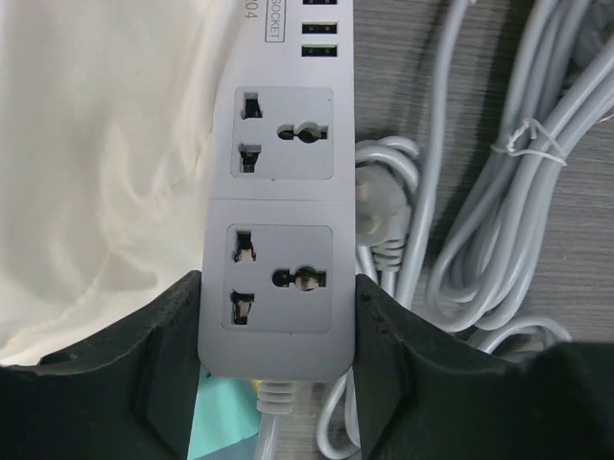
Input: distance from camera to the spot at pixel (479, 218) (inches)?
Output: roughly 7.9 inches
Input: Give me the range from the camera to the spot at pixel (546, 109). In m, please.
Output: roughly 0.182 meters
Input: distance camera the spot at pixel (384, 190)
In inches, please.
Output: roughly 7.2 inches
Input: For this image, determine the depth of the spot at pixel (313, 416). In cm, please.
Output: roughly 25.1 centimeters
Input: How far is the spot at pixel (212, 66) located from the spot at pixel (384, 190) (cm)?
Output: roughly 8.8 centimeters
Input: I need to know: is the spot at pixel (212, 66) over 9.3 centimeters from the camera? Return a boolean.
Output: true
